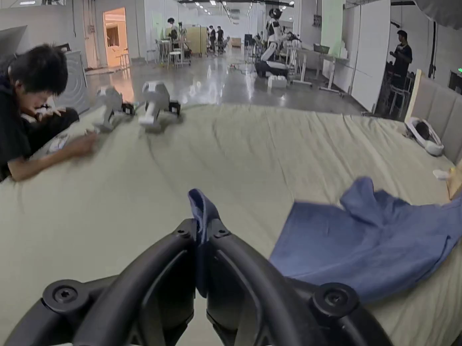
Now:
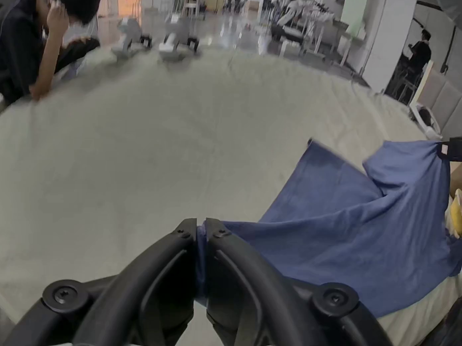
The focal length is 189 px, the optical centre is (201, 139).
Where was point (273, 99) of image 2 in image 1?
[261, 167]
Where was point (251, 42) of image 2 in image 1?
[238, 82]
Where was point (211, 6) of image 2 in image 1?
[195, 50]
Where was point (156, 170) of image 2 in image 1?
hidden
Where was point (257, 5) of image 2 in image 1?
[239, 42]
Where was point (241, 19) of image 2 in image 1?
[226, 59]
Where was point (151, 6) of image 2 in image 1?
[138, 56]
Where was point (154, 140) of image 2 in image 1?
[137, 242]
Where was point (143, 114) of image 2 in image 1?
[125, 209]
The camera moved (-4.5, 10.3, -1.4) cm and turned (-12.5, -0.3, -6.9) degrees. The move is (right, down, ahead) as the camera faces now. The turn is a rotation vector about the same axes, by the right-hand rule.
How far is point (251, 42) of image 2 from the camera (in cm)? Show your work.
In image 1: (238, 82)
Lens distortion: too large to triangulate
Estimated depth ≈ 325.6 cm
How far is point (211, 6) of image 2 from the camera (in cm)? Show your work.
In image 1: (195, 50)
Lens distortion: too large to triangulate
Estimated depth ≈ 538.0 cm
